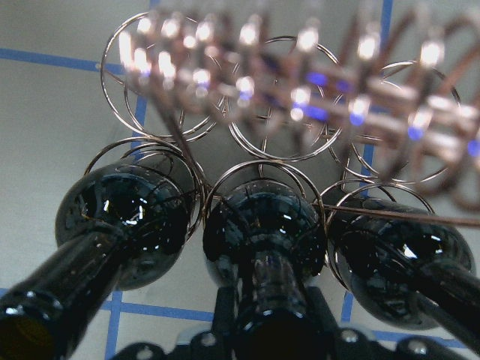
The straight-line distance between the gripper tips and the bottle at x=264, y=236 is 1.3 in.
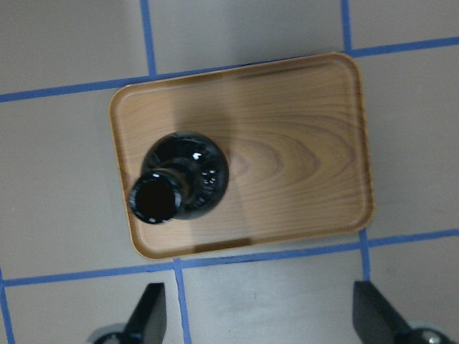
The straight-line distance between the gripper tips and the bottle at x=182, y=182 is 4.5 in.
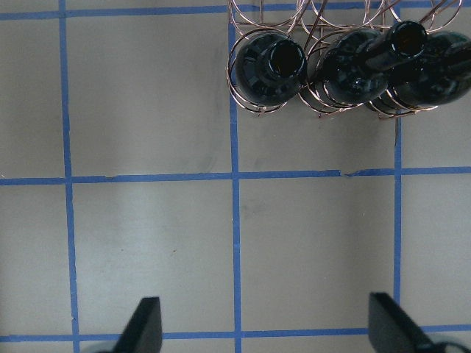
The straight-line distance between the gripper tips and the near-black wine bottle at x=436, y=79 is 11.1 in.
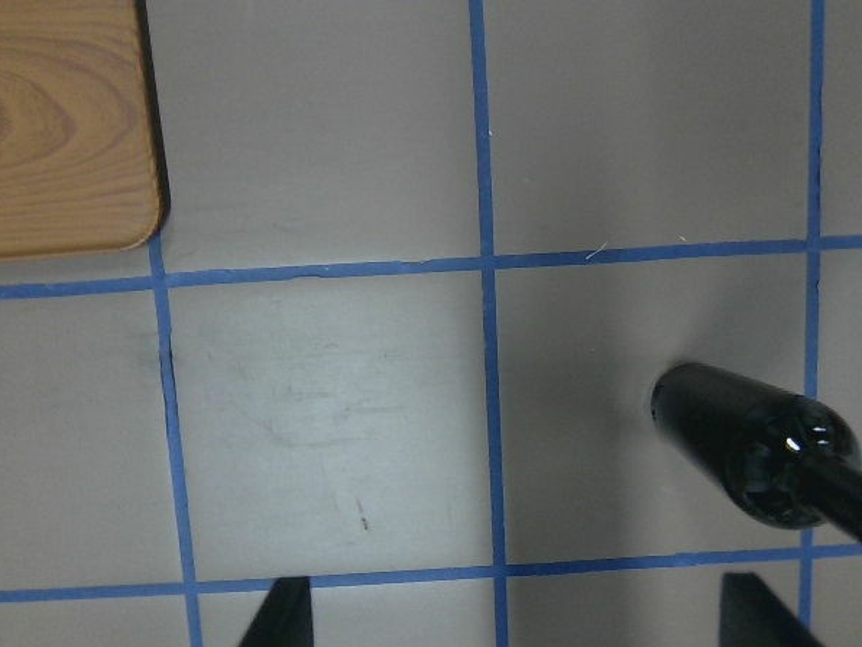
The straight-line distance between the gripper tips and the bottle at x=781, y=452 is 9.0 in.
